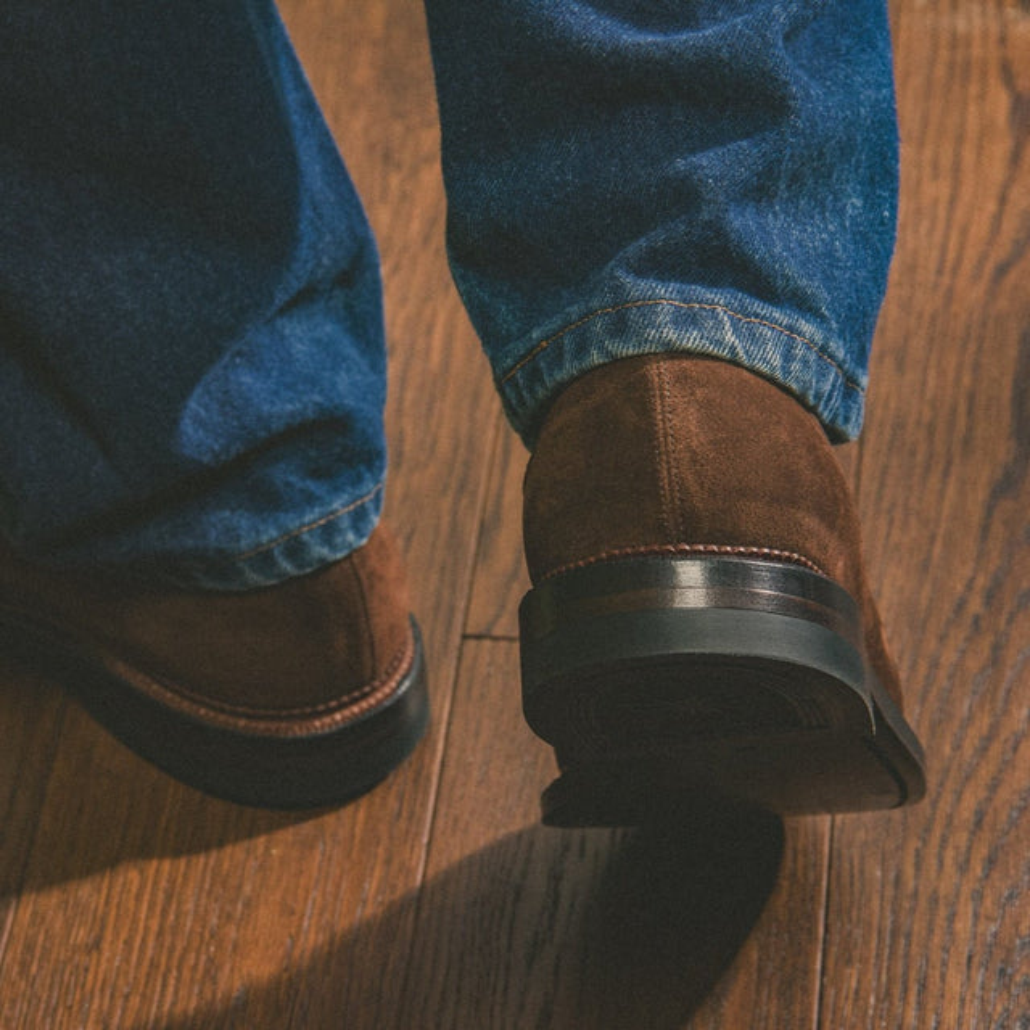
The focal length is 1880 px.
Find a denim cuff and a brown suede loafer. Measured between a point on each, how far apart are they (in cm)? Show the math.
Denim cuff: pixel (688, 333), depth: about 43.1 cm
Brown suede loafer: pixel (700, 604), depth: about 42.1 cm
Offset in the image plane: about 6.2 cm
Depth offset = 43.1 - 42.1 = 1.0 cm
Straight-line distance = sqrt(offset in the image plane^2 + depth offset^2) = sqrt(6.2^2 + 1.0^2) = 6.3 cm
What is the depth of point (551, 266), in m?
0.45
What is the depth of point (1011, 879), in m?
0.55
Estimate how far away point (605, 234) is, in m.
0.44
